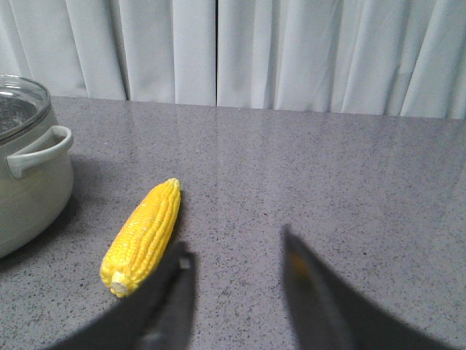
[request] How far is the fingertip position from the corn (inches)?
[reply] ~9.8 inches
